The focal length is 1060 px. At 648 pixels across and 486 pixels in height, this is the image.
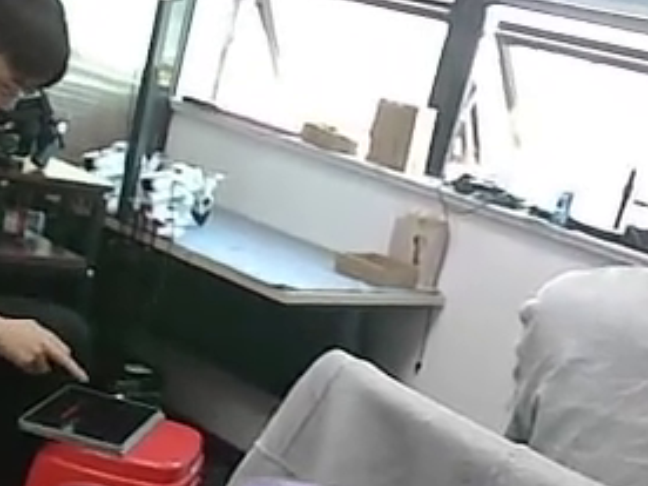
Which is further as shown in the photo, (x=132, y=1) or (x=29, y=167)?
(x=132, y=1)

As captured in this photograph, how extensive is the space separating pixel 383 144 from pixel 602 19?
0.646 metres

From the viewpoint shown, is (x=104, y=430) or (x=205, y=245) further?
(x=205, y=245)

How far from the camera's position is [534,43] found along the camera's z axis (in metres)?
2.467

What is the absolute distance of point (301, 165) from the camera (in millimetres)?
2918

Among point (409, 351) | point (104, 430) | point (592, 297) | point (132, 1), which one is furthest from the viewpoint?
point (132, 1)

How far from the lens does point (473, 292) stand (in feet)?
8.167

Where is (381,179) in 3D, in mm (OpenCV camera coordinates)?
(146, -161, 2713)

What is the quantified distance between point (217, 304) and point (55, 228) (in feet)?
1.812

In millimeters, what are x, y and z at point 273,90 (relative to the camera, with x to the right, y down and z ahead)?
(-138, -428, 3073)

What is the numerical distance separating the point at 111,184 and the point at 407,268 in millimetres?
719

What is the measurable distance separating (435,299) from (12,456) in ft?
3.197

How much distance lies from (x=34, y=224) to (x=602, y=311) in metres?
1.657

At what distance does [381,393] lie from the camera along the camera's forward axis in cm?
80.7

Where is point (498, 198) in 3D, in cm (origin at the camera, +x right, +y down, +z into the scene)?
(41.0, -10.6, 247.6)

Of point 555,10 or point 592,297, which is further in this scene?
point 555,10

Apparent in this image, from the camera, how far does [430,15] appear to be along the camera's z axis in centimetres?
269.4

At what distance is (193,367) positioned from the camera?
2.925m

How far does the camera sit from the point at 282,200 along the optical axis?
2955 mm

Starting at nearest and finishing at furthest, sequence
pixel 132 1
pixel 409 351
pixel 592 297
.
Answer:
pixel 592 297, pixel 409 351, pixel 132 1

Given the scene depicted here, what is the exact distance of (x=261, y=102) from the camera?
3.108 meters

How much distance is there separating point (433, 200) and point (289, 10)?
2.541 ft

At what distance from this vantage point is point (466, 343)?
2.484 meters
